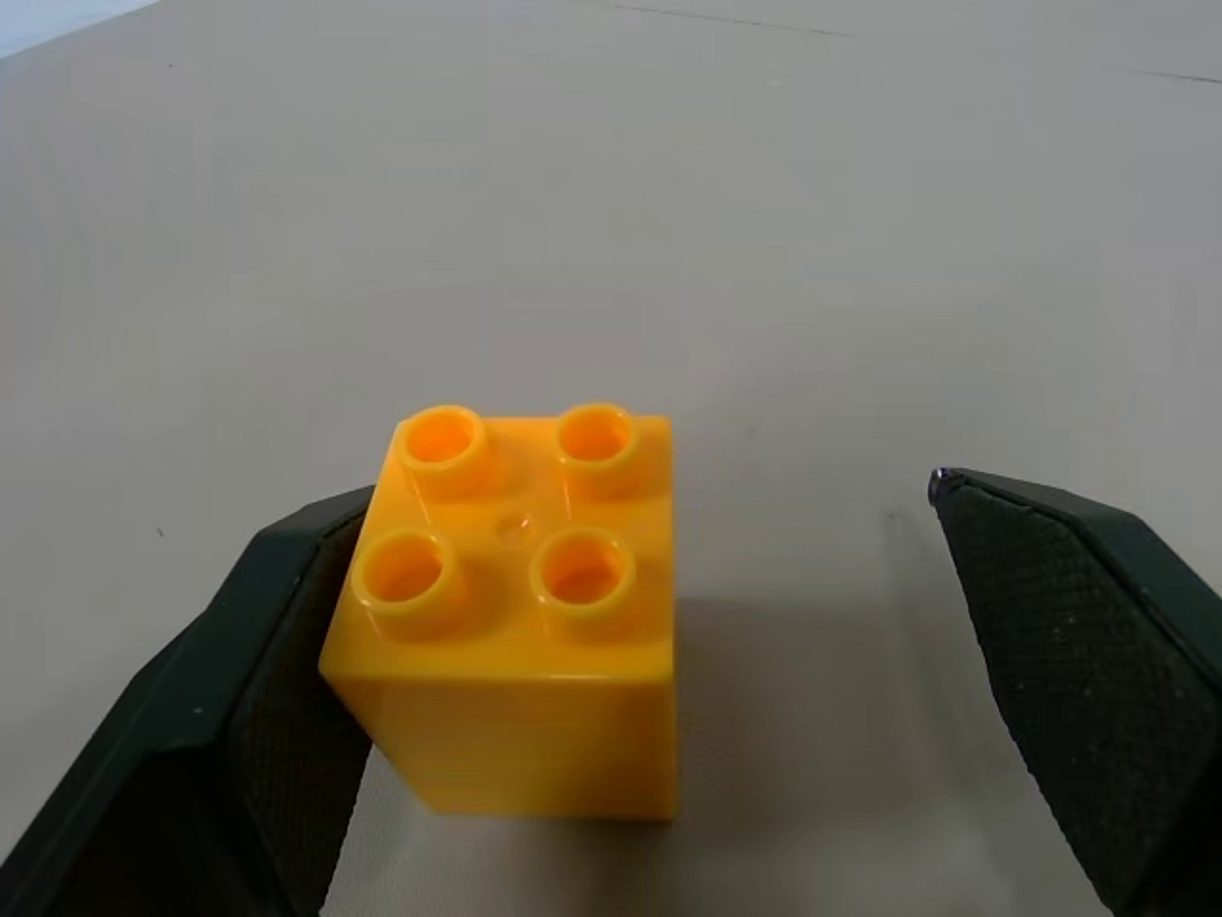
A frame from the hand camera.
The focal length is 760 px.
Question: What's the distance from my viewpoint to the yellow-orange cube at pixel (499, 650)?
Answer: The depth is 67 mm.

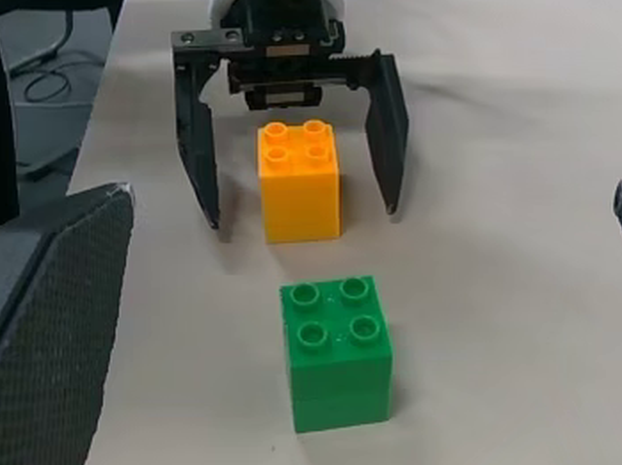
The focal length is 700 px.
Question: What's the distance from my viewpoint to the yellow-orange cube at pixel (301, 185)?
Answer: The depth is 260 mm.

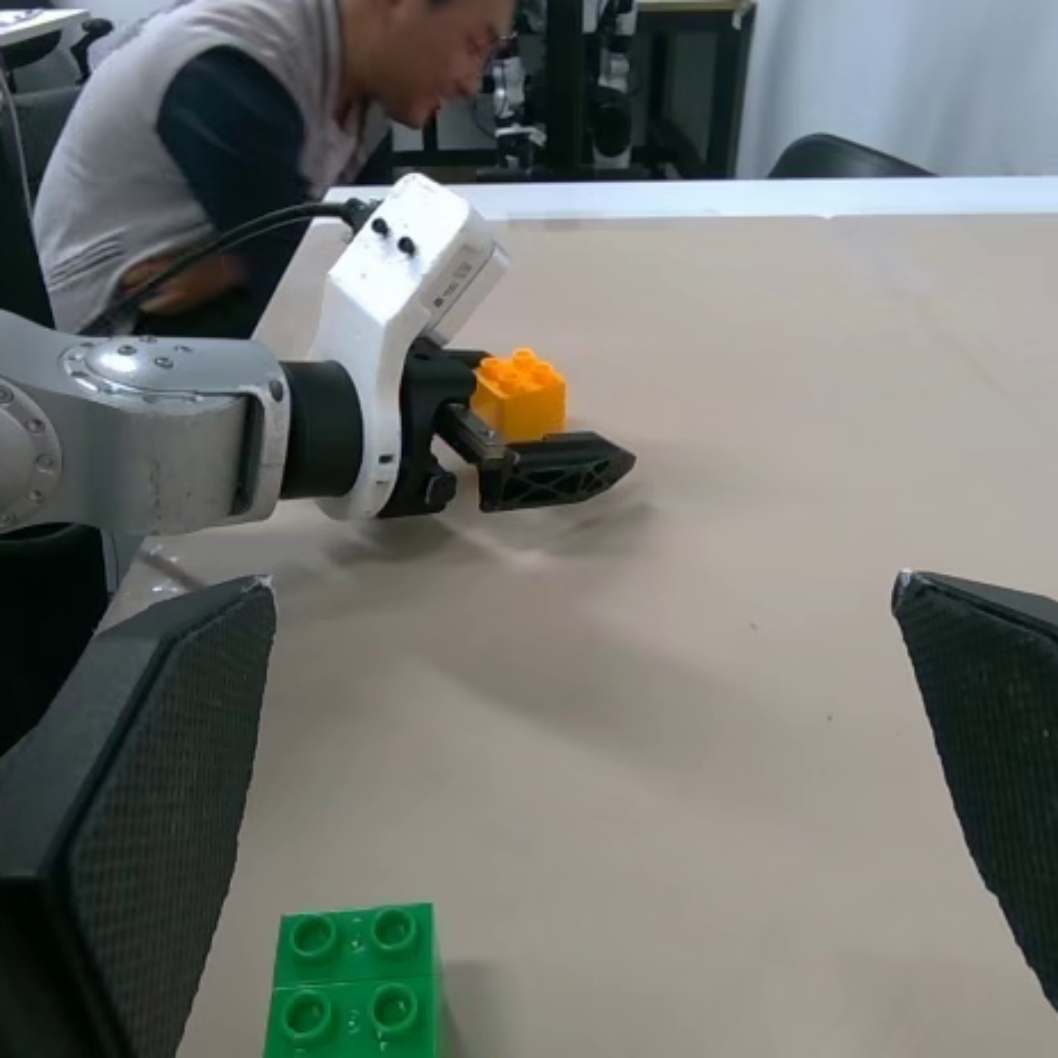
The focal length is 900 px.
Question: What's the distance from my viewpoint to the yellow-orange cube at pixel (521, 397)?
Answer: The depth is 320 mm.

